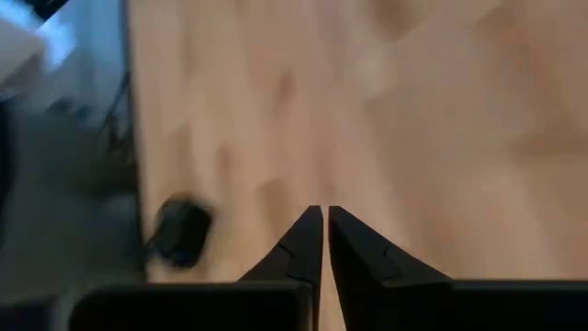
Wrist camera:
- farther from lens, the spot at (490, 155) or the spot at (326, 144): The spot at (326, 144)
- the spot at (252, 39) camera distance: 384 mm
- the spot at (116, 271) ↔ the spot at (490, 155) distance: 480 mm
- the spot at (223, 109)/the spot at (485, 144) closer to camera: The spot at (485, 144)
